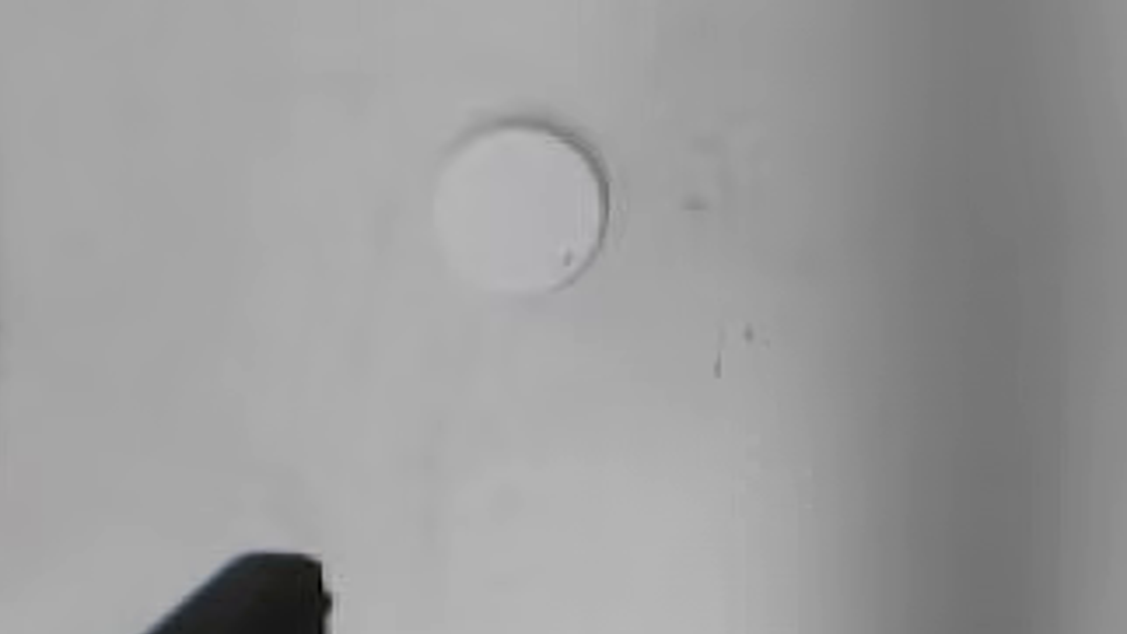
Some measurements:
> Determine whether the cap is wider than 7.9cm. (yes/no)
No.
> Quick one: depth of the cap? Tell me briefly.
About 38.9cm.
